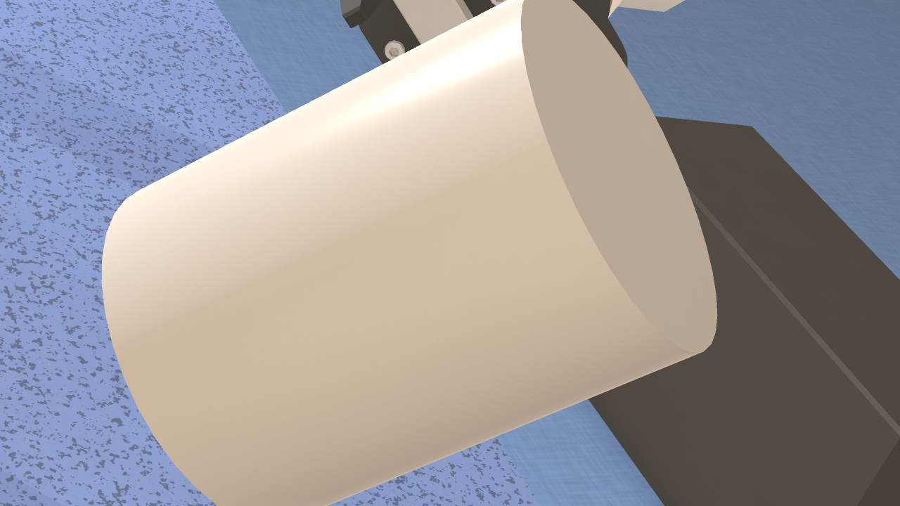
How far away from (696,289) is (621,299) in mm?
42

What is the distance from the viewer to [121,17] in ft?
2.082

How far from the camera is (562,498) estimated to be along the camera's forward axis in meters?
1.830

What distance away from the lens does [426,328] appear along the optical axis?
32.0cm

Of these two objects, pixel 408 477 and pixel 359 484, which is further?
pixel 408 477

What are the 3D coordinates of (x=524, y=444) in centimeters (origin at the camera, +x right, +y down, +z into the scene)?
(7.9, 20.2, 188.5)

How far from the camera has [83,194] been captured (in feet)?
1.745

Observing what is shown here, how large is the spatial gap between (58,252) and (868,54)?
2.988 m

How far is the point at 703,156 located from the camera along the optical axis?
1953 mm

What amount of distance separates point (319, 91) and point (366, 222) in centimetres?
208.3

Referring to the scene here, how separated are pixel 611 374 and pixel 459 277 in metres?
0.036

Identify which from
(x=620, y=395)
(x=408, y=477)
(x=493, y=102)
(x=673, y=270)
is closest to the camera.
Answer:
(x=493, y=102)

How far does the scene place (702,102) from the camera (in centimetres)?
284.4

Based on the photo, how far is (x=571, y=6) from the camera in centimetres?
35.3

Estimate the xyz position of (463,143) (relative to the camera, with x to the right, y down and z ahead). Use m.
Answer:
(0.002, -0.019, 0.314)

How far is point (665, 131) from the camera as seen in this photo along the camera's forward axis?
77.57 inches

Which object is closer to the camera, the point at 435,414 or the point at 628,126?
the point at 435,414

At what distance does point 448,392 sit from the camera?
0.328m

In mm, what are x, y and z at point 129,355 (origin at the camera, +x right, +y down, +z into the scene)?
(-61, 20, 341)

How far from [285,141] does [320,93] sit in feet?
6.752

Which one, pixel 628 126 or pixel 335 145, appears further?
pixel 628 126

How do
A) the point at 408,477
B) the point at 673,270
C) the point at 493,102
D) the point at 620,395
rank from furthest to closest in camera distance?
the point at 620,395 → the point at 408,477 → the point at 673,270 → the point at 493,102
